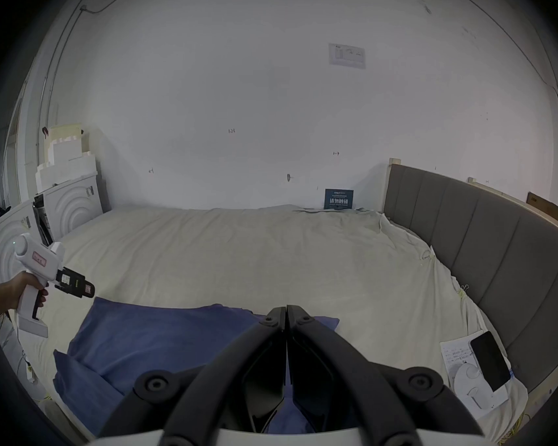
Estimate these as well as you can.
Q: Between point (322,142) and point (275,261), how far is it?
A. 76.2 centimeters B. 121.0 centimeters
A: A
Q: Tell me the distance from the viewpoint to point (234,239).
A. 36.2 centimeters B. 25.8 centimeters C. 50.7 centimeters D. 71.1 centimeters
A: D
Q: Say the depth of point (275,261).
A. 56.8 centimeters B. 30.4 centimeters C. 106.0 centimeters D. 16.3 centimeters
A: A
